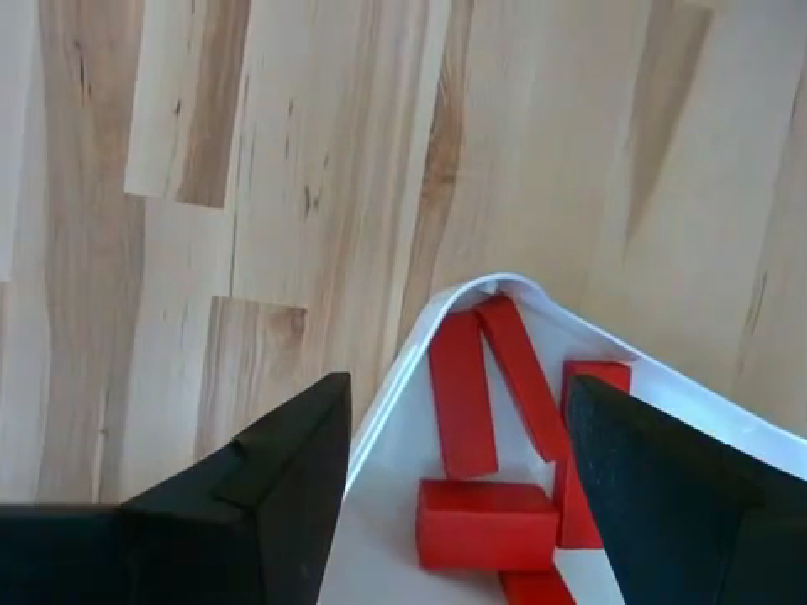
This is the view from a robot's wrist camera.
**How far in front of the end effector tip, along its axis, is the red bar near 458,370, in inches? Return JSON.**
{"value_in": 5.3}

